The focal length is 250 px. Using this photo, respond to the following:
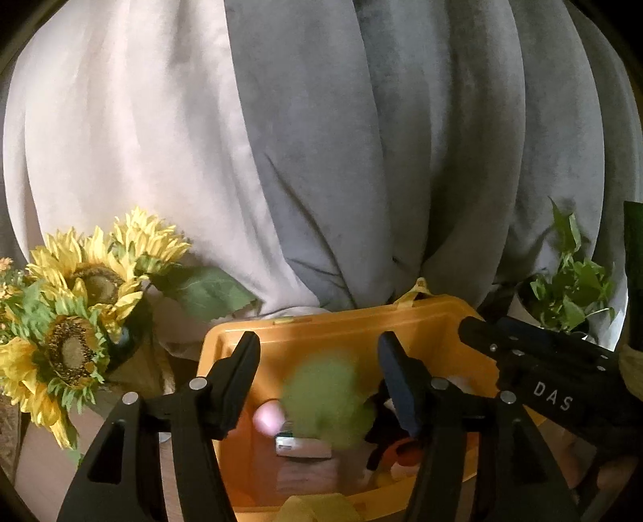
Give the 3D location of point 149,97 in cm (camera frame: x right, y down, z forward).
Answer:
(-16.9, -17.6, 15.5)

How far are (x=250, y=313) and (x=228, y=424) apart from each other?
0.255m

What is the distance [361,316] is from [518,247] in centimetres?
30.6

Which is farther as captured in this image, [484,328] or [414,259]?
[414,259]

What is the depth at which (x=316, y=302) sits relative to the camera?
39.5cm

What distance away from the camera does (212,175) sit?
0.226 m

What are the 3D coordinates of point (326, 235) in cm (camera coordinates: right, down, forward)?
(0.9, -4.4, 28.5)

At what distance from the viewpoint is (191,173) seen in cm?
21.1

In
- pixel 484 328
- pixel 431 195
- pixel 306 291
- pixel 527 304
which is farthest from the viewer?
pixel 306 291

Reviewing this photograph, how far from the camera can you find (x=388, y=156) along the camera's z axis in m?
0.227

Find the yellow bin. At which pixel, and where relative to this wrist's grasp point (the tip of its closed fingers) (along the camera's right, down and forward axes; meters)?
[333,333], offset (0.016, 0.026, 0.115)

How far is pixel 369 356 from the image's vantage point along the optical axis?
26.7 cm

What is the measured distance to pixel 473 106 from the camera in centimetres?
19.3

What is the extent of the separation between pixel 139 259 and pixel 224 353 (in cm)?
11.7

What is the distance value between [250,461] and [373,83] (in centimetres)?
41.5

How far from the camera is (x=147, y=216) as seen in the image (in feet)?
0.787

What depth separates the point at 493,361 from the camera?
191mm

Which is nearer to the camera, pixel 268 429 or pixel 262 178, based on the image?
pixel 268 429
